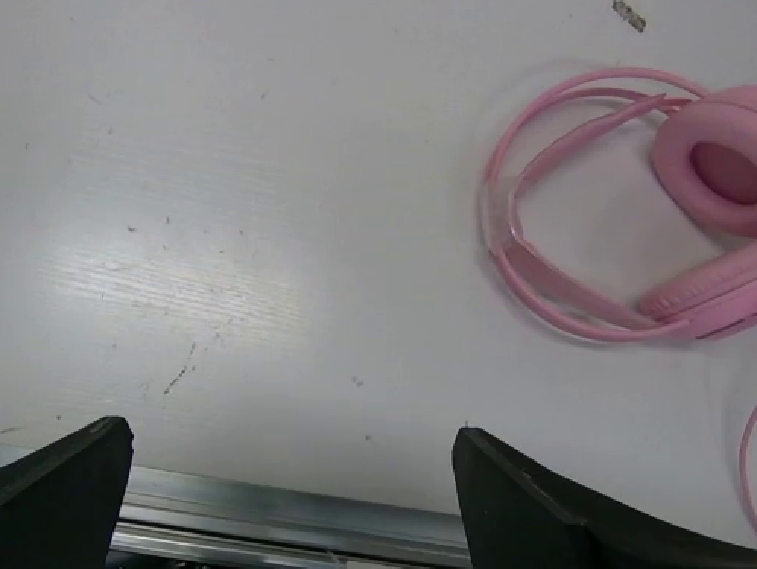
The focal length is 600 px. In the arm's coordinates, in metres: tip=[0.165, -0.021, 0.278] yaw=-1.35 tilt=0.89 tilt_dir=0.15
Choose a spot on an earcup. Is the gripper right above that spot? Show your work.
Earcup: at (727, 149)
Going straight down, the gripper lands at: (270, 394)
Offset right in the picture ≈ 0.288 m
Offset up in the picture ≈ 0.160 m
Picture right, in the arm's axes = (cos(yaw), sin(yaw)) = (cos(-1.35), sin(-1.35)) = (0.219, -0.976)
Picture up, in the arm's axes = (-sin(yaw), cos(yaw)) = (0.976, 0.219)
Move = offset right × picture right + offset up × picture up = 0.288 × (0.219, -0.976) + 0.160 × (0.976, 0.219) = (0.219, -0.246) m
New position = tip + move = (0.165, -0.021) + (0.219, -0.246) = (0.384, -0.267) m
Distance to move = √(0.219² + (-0.246)²) = 0.329 m
Lined up (within 0.02 m)? 0.329 ≥ 0.02, so no
